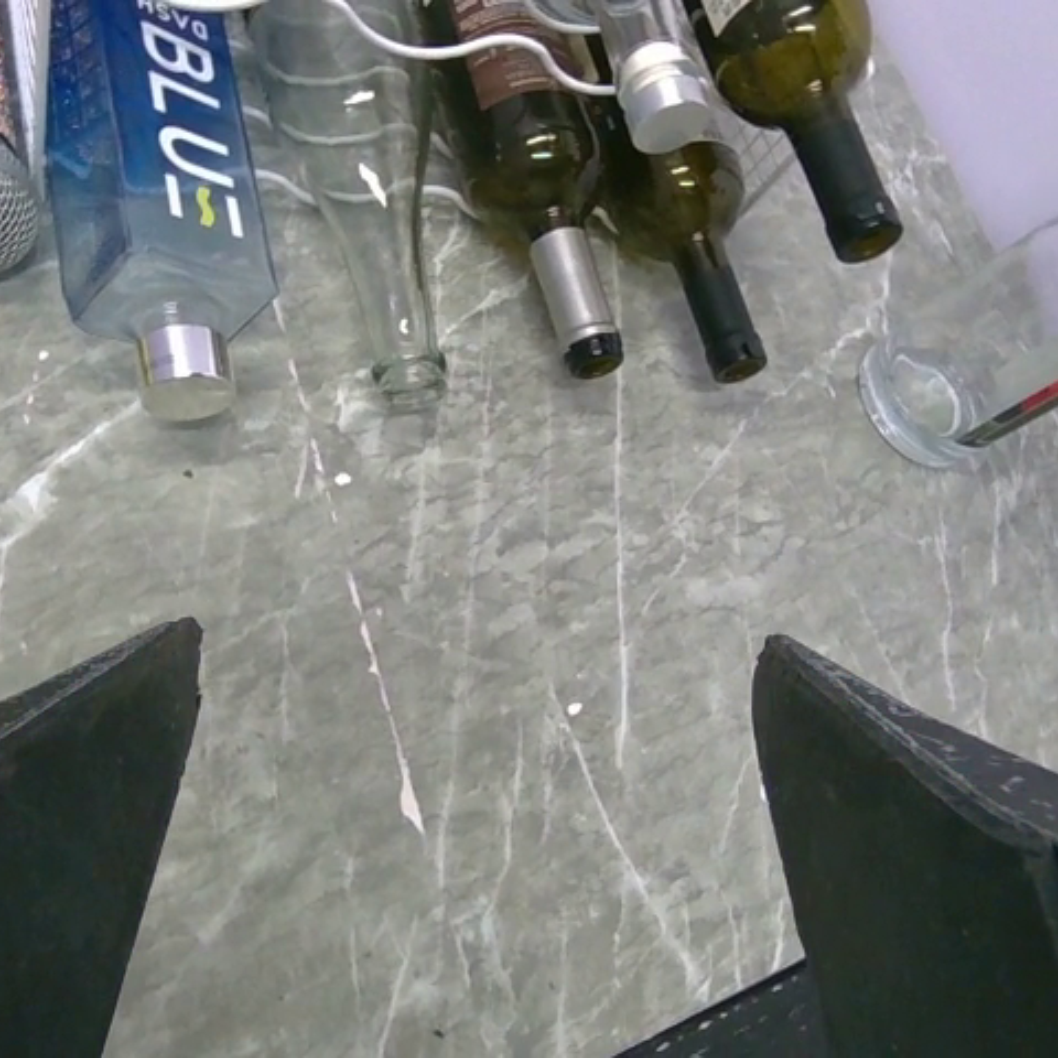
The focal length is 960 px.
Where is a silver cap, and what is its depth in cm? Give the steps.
Pixel: (188, 386)
Edge pixels: (187, 325), (187, 422)
Apparent span = 422 − 325 = 97 px
Actual span ≈ 3.6 cm
Depth = focal length × actual span ÷ apparent span = 960 × 3.6 ÷ 97 = 35.6 cm
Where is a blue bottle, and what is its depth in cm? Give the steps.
Pixel: (168, 274)
Edge pixels: (52, 221), (253, 192)
Apparent span = √((253 − 52)² + (221 − 192)²) = 203 px
Actual span ≈ 7.6 cm
Depth = focal length × actual span ÷ apparent span = 960 × 7.6 ÷ 203 = 35.9 cm
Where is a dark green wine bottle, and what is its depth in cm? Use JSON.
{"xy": [785, 45], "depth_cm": 42.0}
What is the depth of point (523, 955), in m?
0.369
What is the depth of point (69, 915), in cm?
10.4
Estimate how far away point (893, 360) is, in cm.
60.7
